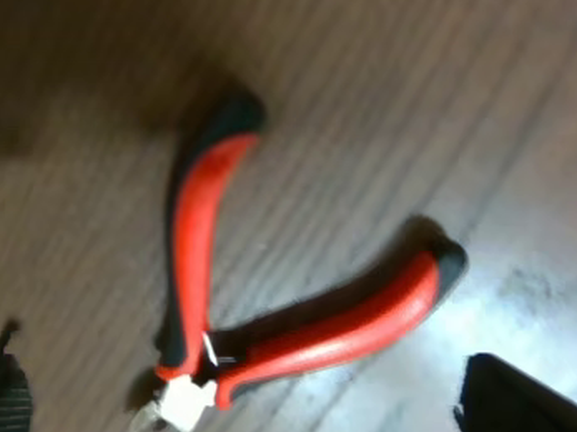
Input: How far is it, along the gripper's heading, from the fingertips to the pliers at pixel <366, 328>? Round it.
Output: About 2 inches
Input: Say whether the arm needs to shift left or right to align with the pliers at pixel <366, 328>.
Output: Right
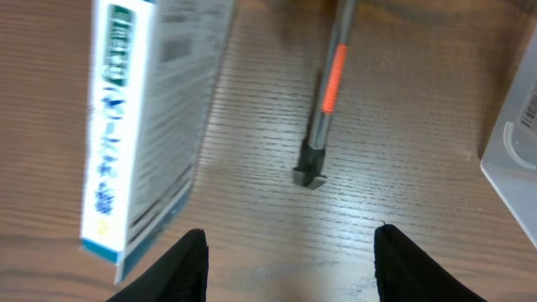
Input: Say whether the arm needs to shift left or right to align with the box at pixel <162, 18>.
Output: Left
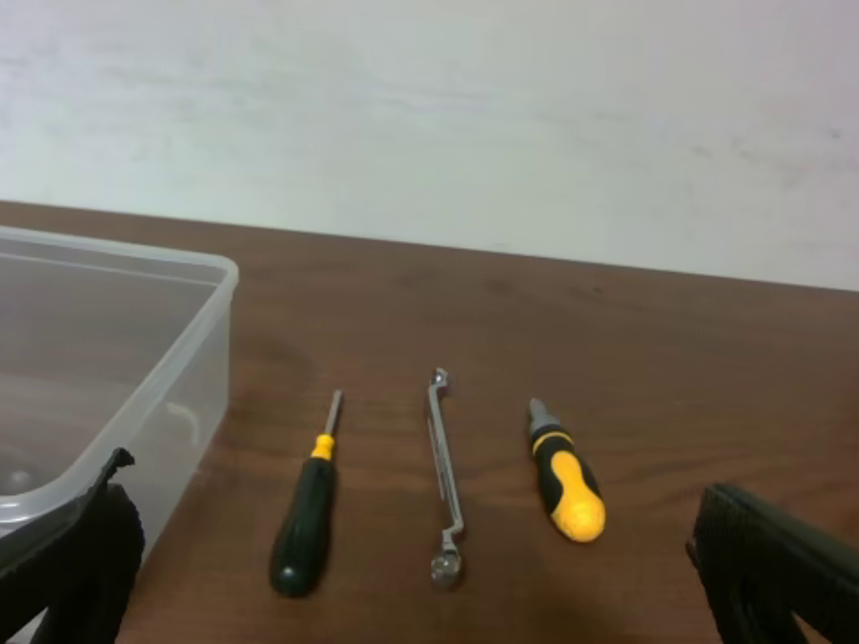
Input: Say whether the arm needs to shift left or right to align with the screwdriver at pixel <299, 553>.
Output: Left
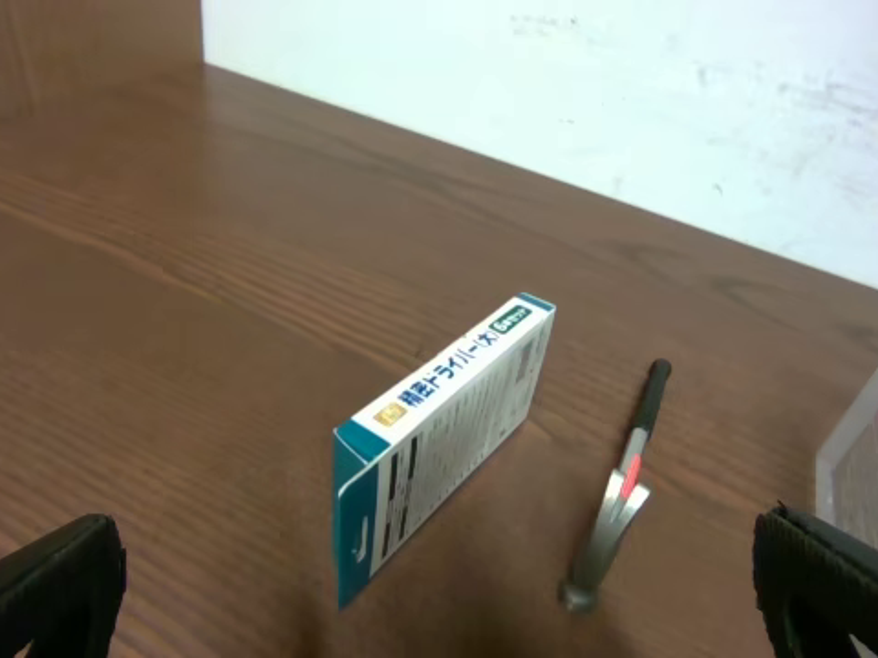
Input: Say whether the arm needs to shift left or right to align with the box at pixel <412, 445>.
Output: Left
